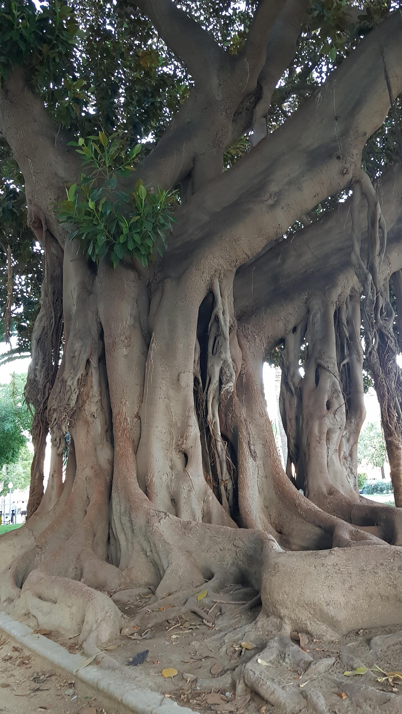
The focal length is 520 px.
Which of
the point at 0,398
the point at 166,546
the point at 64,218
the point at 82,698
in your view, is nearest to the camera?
the point at 82,698

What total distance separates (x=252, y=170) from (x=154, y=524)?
3466 millimetres

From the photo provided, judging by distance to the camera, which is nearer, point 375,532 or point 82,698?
point 82,698

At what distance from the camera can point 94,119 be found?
642 centimetres

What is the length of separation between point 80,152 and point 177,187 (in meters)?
2.09

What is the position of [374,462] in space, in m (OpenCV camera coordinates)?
(10.70, 6.49, 31.95)

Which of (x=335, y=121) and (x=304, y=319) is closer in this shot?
(x=335, y=121)

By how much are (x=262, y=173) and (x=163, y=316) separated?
1707 mm

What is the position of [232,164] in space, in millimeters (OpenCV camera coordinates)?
(364, -2189, 5902)

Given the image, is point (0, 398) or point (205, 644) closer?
point (205, 644)

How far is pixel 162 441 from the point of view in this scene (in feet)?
15.5

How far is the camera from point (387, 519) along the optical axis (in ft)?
15.2

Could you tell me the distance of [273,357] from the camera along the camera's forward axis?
32.2 ft

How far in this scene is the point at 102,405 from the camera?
201 inches

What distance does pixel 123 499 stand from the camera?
14.2 feet

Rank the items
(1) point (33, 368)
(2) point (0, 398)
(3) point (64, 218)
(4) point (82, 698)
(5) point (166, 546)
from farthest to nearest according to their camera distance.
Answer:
(2) point (0, 398) > (1) point (33, 368) > (3) point (64, 218) > (5) point (166, 546) > (4) point (82, 698)

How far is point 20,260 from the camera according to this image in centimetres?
740

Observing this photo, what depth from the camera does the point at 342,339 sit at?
21.8 ft

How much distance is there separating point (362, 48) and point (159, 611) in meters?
4.96

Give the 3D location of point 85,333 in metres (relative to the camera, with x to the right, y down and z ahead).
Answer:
(-1.15, -0.24, 5.17)

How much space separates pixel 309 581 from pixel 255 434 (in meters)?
2.75

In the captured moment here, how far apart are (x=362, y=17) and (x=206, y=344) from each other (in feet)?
11.5

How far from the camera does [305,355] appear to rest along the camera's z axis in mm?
7992
